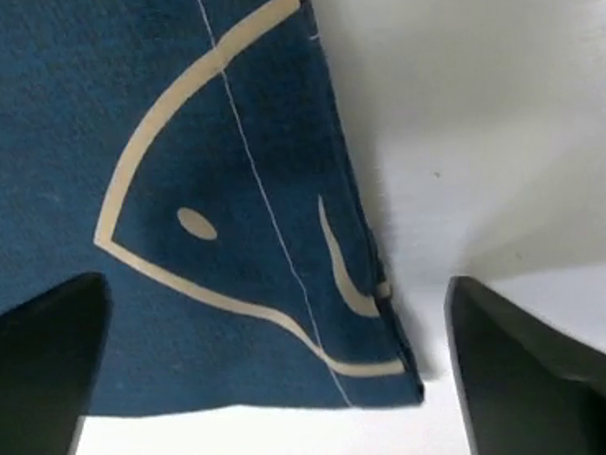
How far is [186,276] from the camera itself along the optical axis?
170 millimetres

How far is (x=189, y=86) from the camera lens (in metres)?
0.132

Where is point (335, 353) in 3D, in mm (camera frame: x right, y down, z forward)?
(9, 34, 173)

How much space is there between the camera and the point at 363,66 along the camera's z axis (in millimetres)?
124

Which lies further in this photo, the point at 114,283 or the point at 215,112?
the point at 114,283

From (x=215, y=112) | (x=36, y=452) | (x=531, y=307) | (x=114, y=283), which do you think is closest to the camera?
(x=36, y=452)

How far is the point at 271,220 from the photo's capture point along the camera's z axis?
15.1 cm

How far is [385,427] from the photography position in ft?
0.658

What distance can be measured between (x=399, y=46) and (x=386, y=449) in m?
0.137

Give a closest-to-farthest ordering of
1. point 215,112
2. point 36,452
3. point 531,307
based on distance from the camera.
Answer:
point 36,452 < point 215,112 < point 531,307

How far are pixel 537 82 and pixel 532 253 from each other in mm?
43

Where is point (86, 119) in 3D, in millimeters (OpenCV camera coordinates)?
(-48, -24, 143)

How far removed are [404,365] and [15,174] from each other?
0.110 m

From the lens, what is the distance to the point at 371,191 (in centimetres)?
14.3

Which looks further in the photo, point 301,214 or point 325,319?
point 325,319

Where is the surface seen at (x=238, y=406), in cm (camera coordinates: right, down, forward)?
(-2.1, 5.7, 20.8)

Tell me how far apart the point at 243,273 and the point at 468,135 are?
0.067 metres

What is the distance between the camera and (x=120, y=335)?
19.2 cm

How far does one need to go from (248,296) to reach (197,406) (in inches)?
2.26

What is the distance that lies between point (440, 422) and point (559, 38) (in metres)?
0.122

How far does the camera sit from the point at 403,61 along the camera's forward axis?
4.82 inches

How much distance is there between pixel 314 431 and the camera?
209mm

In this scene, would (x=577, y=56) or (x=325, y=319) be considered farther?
(x=325, y=319)
